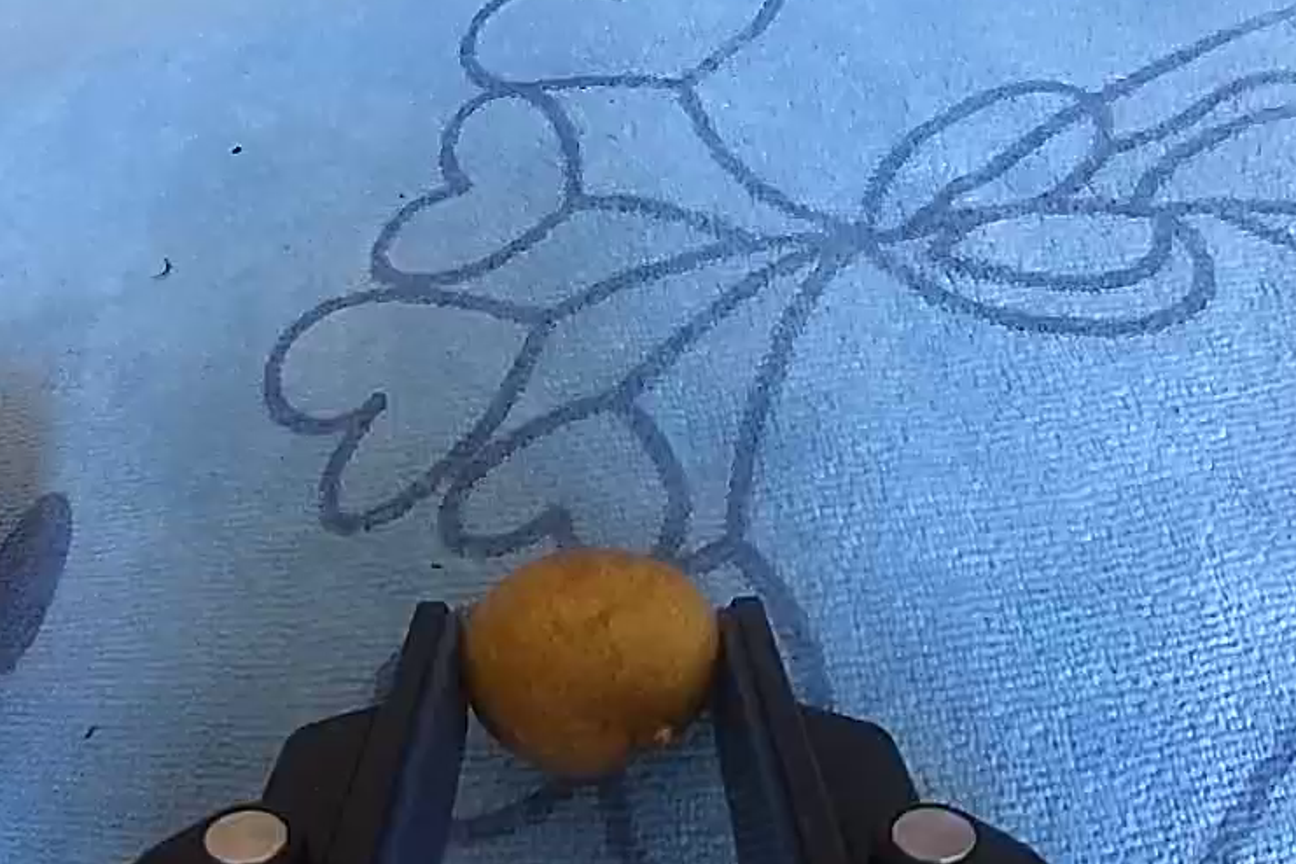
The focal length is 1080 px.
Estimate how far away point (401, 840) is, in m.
0.08
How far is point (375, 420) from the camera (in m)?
0.18
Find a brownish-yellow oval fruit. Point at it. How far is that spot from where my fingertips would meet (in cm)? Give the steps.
Where the fingertips would meet: pixel (598, 655), depth ≈ 12.9 cm
Brownish-yellow oval fruit: pixel (593, 653), depth ≈ 11.2 cm
Forward = object depth - fingertip depth = 11.2 - 12.9 = -1.7 cm
Right of the fingertips ≈ -0.1 cm
Down from the fingertips ≈ -0.5 cm
Distance = √(forward² + right² + down²) = √((-1.7)² + (-0.1)² + (-0.5)²) = 1.8 cm
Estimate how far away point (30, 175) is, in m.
0.26
